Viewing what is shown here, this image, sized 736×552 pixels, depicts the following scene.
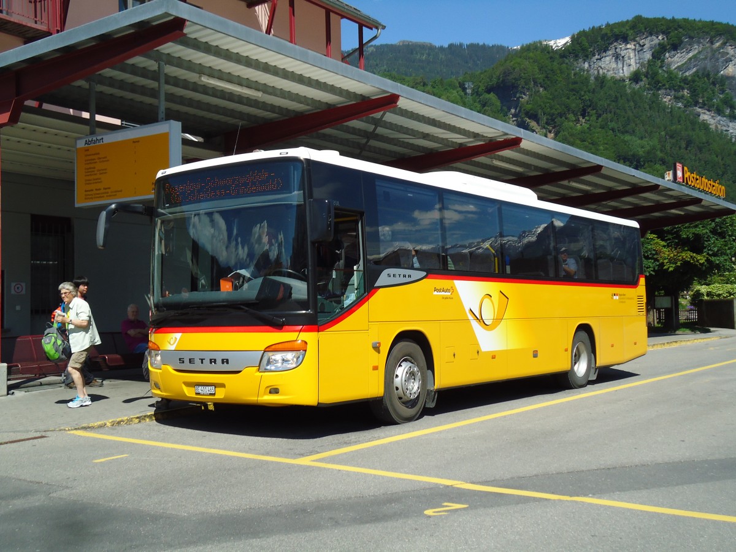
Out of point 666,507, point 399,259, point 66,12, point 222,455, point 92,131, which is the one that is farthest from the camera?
point 66,12

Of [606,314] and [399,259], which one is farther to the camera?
[606,314]

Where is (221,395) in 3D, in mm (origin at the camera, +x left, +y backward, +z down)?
(1657, -8734, 1352)

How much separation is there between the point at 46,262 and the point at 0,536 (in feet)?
52.4

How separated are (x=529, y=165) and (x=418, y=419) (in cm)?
1359

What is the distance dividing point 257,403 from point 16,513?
3122 millimetres

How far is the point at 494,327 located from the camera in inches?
464

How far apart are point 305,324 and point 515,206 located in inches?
219

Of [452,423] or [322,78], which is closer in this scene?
[452,423]

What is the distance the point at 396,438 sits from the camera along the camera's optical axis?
887 cm

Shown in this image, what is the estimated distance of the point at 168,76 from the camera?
13.5 metres

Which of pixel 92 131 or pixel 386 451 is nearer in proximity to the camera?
pixel 386 451

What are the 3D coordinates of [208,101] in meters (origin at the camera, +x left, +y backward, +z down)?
(3.15, -15.28, -3.46)

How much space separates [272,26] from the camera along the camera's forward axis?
23.2 meters

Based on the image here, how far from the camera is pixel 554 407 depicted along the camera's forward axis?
38.0 feet

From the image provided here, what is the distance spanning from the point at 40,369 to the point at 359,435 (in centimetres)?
815

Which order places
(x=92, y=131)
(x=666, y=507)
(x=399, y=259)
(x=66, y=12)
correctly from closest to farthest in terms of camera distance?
1. (x=666, y=507)
2. (x=399, y=259)
3. (x=92, y=131)
4. (x=66, y=12)

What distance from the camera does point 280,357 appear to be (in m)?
8.47

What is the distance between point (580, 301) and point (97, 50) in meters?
9.34

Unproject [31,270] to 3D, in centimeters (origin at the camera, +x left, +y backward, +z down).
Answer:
(849, -1945, -15)

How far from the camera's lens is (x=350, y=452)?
805 centimetres

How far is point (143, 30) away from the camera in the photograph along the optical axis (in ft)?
36.7

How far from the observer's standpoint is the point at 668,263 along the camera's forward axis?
34.1m
